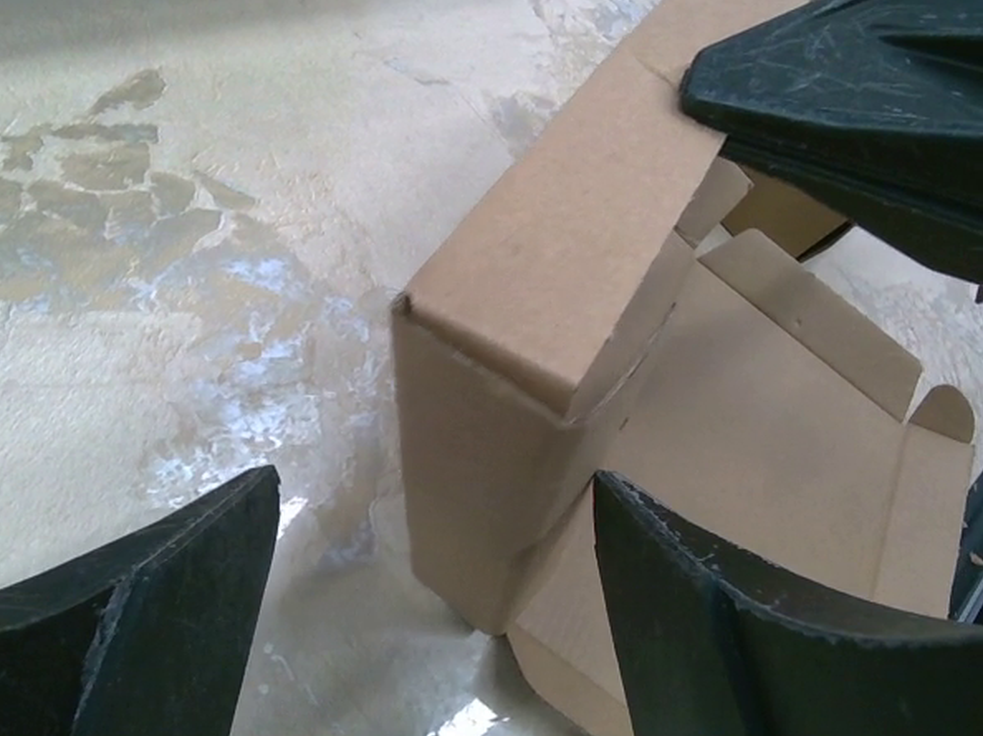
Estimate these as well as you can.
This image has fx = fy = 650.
To push the cardboard at pixel x=767, y=430 off the farther of the photo's left and right edges, which side of it do I poke, left or right?
Right
Compared with the spot now at the image centre, does the cardboard at pixel x=767, y=430 slip out of the picture earlier or later when the camera turns left?
Earlier
